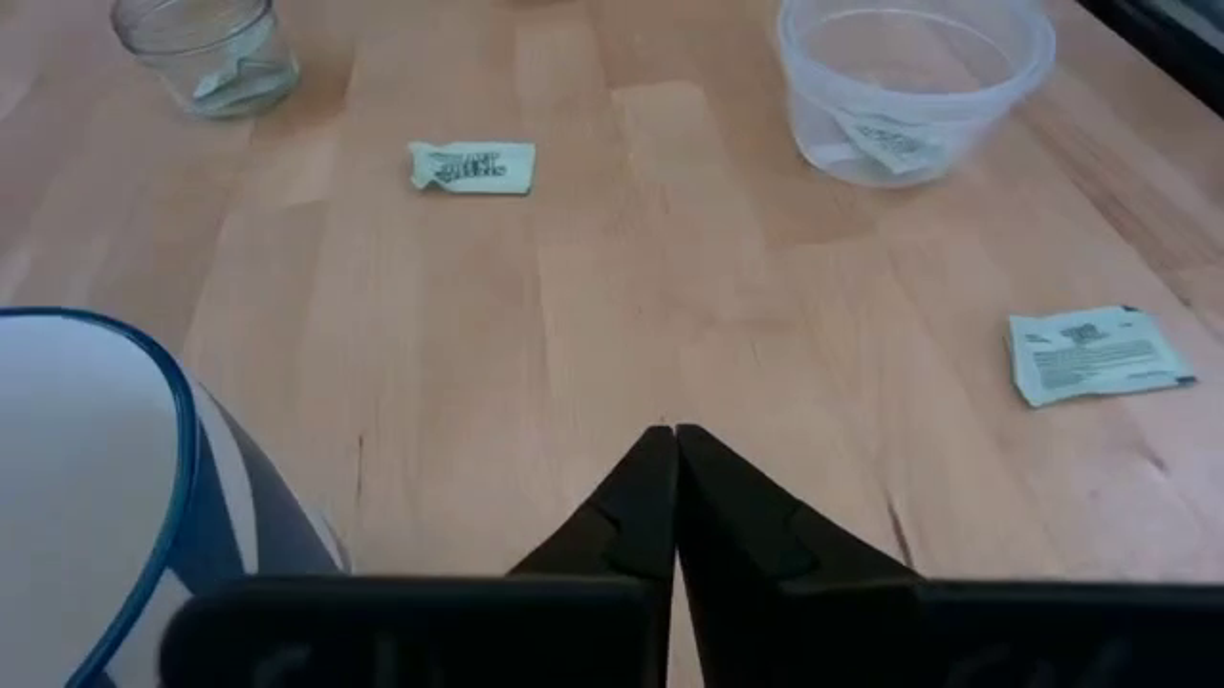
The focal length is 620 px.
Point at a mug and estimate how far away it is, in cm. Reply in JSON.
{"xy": [90, 421], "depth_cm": 11.2}
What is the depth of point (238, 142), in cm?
31.5
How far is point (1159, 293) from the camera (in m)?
0.228
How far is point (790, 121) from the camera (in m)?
0.281
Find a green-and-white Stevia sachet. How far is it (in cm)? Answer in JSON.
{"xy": [1085, 352], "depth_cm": 21.3}
